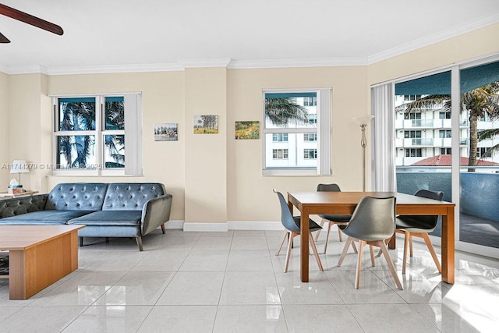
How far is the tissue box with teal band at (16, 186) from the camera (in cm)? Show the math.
Endpoints: (14, 178), (14, 194)
Actual size ~ 26.9 cm
Size in the image = 194 - 178 = 16 px
Focal length ~ 270 px
Depth = focal length * actual size / size in the image = 270 * 26.9 / 16 = 453.9 cm
